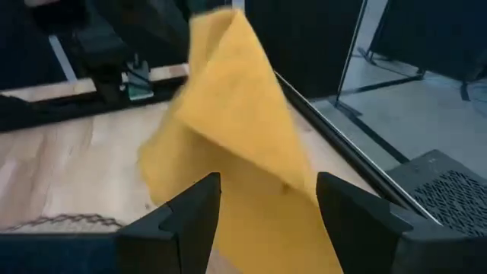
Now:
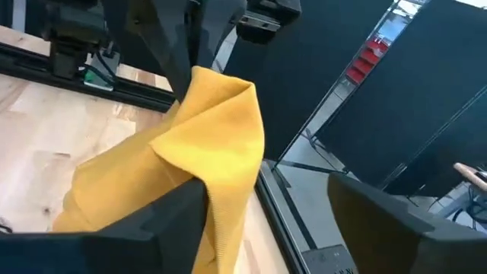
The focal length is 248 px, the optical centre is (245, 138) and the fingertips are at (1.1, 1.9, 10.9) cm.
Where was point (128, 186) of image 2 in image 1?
[177, 149]
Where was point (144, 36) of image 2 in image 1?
[141, 21]
